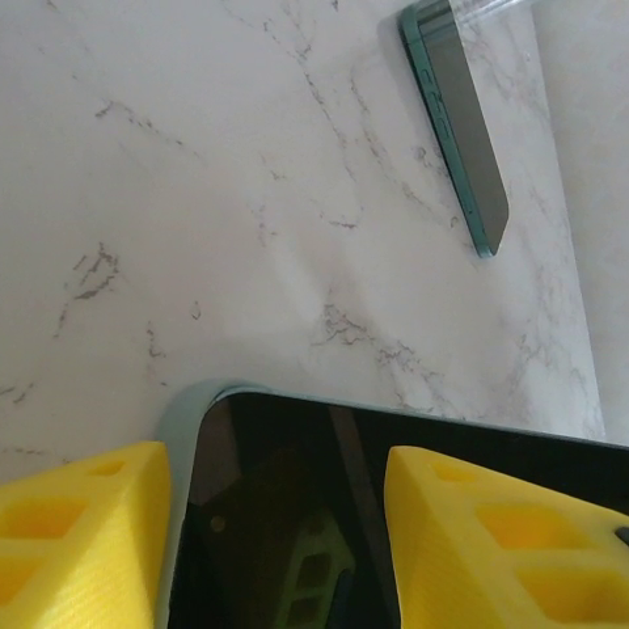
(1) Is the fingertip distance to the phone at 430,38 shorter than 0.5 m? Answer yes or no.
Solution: yes
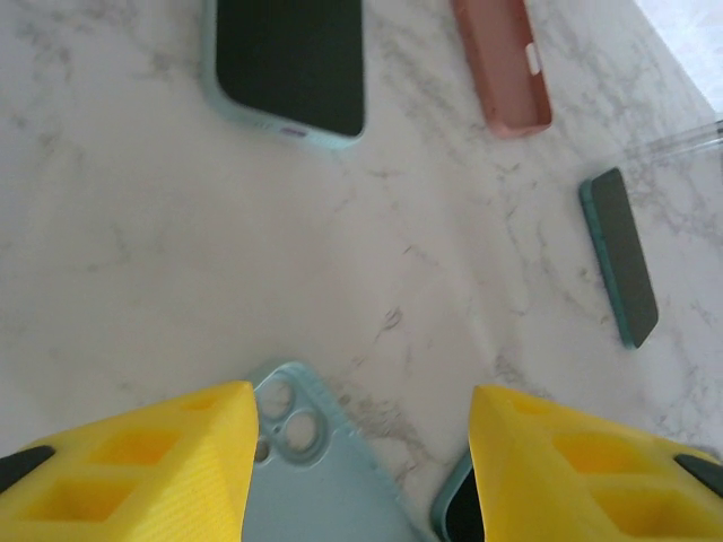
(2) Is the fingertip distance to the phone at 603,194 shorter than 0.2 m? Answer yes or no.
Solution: no
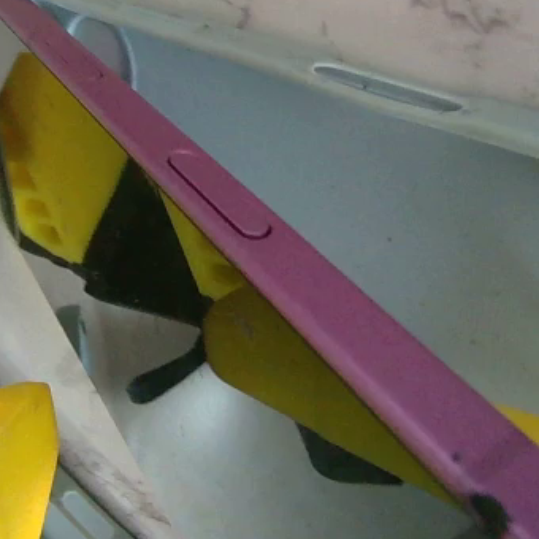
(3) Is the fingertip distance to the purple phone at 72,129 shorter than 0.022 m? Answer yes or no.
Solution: no
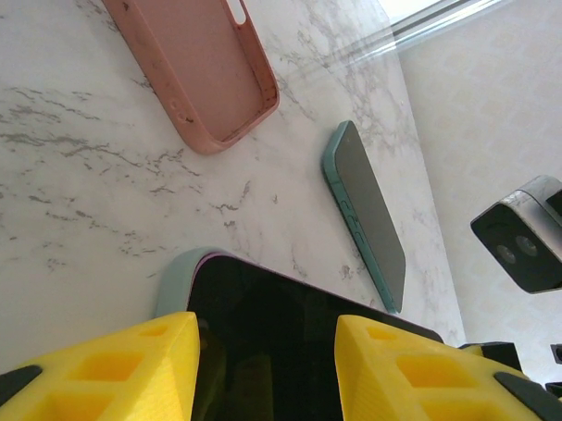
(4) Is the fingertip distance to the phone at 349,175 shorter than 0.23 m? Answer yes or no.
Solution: yes
